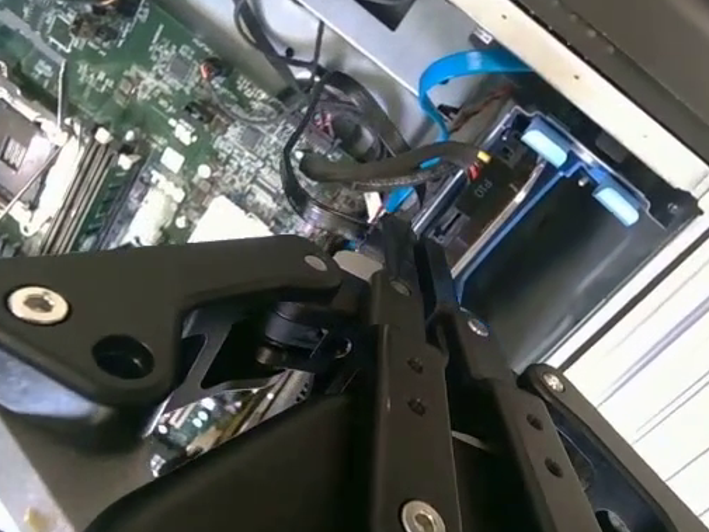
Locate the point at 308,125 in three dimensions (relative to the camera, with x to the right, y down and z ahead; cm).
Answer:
(-2.7, -8.4, 33.8)

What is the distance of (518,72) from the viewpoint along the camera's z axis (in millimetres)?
178

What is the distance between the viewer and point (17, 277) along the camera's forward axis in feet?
0.248

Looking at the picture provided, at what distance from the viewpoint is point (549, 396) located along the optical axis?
110 millimetres

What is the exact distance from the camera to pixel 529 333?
23.7cm

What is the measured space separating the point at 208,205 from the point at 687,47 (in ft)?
0.954

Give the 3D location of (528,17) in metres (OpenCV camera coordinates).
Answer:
(0.052, -0.074, 0.163)

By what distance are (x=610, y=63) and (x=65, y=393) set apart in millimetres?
163

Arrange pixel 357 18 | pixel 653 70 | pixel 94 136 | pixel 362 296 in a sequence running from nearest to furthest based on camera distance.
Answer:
pixel 362 296 < pixel 653 70 < pixel 357 18 < pixel 94 136

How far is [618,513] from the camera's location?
9.5 cm

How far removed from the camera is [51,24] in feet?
1.174

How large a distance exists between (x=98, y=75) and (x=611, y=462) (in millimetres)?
371

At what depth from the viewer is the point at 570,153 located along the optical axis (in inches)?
7.71

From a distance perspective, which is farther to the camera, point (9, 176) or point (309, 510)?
point (9, 176)

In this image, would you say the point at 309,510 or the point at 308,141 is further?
the point at 308,141

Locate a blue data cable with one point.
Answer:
(466, 69)

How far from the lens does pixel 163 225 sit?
15.20 inches
